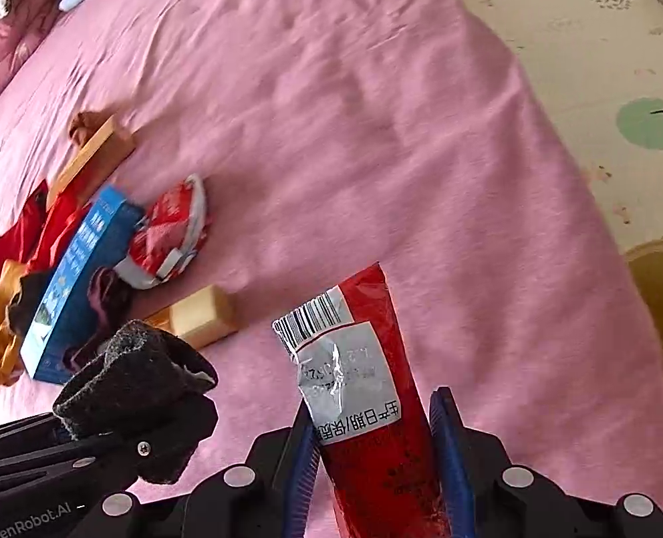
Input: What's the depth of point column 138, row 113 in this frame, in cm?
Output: 42.0 cm
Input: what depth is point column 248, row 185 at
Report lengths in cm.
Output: 30.1 cm
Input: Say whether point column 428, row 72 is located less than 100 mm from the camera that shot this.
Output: no
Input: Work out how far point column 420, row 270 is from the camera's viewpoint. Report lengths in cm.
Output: 22.7 cm
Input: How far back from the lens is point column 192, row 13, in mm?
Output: 481 mm
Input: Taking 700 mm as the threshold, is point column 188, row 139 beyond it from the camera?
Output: no
